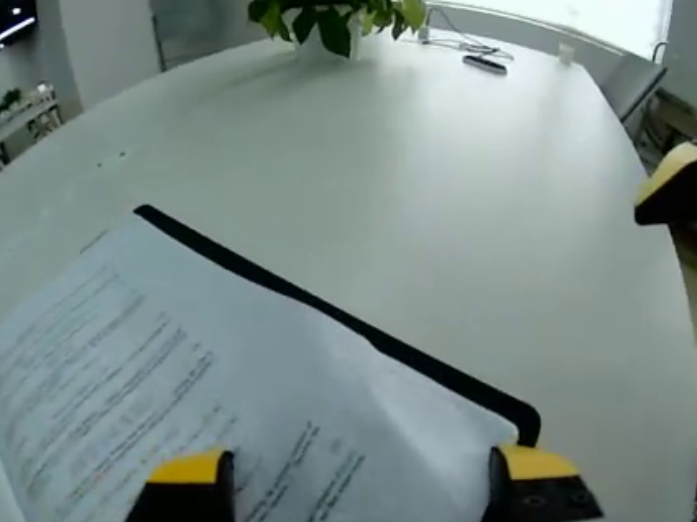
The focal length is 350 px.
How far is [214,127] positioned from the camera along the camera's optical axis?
0.382m

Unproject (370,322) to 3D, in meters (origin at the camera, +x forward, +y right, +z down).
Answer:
(0.168, 0.011, 0.030)

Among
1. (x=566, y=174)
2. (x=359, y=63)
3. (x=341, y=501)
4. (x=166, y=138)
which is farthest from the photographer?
(x=359, y=63)

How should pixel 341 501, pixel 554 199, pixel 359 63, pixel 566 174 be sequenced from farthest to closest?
pixel 359 63, pixel 566 174, pixel 554 199, pixel 341 501

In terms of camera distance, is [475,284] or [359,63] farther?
[359,63]

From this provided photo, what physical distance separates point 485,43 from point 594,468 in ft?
4.798

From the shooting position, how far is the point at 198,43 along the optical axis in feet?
7.993

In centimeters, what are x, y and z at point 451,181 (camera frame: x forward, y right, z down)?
(26.6, 8.2, -6.5)

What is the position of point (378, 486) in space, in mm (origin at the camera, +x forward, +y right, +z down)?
(102, 10, 79)

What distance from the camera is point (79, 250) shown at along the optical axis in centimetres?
22.4

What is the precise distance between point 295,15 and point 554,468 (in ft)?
2.289

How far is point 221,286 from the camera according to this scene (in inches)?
7.11

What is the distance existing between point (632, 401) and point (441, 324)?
0.117 metres

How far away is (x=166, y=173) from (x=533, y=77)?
2.536ft

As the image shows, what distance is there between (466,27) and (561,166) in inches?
77.44

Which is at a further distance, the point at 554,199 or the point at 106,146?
the point at 106,146

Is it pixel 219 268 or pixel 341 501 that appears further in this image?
pixel 219 268

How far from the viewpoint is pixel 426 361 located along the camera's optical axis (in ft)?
0.494

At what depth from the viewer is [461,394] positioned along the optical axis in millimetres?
137

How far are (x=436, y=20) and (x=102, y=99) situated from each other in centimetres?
233.2

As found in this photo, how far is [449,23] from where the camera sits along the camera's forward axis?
1.689 m

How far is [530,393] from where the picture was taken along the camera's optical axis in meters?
0.136

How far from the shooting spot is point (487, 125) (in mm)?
366
